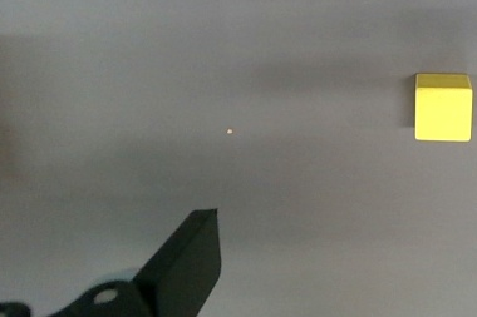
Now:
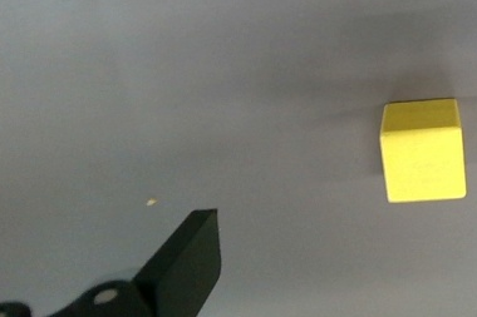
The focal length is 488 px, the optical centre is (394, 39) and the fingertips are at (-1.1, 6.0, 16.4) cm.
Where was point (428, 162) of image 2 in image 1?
[447, 112]
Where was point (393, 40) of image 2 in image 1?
[427, 27]
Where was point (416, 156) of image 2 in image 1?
[438, 107]
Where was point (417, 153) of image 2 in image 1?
[439, 105]
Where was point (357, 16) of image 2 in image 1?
[402, 7]
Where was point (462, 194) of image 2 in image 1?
[468, 138]
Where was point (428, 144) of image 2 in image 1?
[448, 99]
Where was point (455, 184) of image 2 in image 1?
[464, 130]
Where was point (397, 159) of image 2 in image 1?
[425, 108]
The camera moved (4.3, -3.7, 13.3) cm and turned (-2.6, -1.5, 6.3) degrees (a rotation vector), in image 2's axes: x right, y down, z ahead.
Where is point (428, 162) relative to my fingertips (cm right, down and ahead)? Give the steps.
In image 1: (447, 112)
Lens distortion: small
Corrected for the turn = (447, 112) rotated by (2.6, 1.5, -6.3) degrees = (466, 83)
Shift in y = 83 - 162 = -79 px
Pixels from centre = 83 - 39 = 44 px
Depth = (focal length * move down - pixels from centre * move ahead) / shift = (488 * (-3.7) - 44 * 13.3) / (-79) = (-1805.6 - 585.2) / (-79) = -2390.8 / (-79) = 30.3 cm
Right of the camera = (x - centre x) * depth / focal length = (428 - 394) * 30.3 / 488 = 2.1 cm
Down from the camera = (y - centre y) * depth / focal length = (162 - 39) * 30.3 / 488 = 7.6 cm
Offset = (right, down, depth) - fingertips = (2.1, 7.6, 30.3) - (-1.1, 6.0, 16.4) = (3.2, 1.6, 13.9) cm
Between the fingers? no
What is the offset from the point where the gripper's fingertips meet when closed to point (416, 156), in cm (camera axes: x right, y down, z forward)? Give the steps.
In image 1: (438, 107)
Lens distortion: small
Corrected for the turn = (438, 107) rotated by (2.6, 1.5, -6.3) degrees = (457, 79)
Shift in y = 79 - 156 = -77 px
Pixels from centre = 79 - 39 = 40 px
Depth = (focal length * move down - pixels from centre * move ahead) / shift = (488 * (-3.7) - 40 * 13.3) / (-77) = (-1805.6 - 532) / (-77) = -2337.6 / (-77) = 30.4 cm
Right of the camera = (x - centre x) * depth / focal length = (416 - 394) * 30.4 / 488 = 1.4 cm
Down from the camera = (y - centre y) * depth / focal length = (156 - 39) * 30.4 / 488 = 7.3 cm
Offset = (right, down, depth) - fingertips = (1.4, 7.3, 30.4) - (-1.1, 6.0, 16.4) = (2.5, 1.3, 14.0) cm
Between the fingers? no
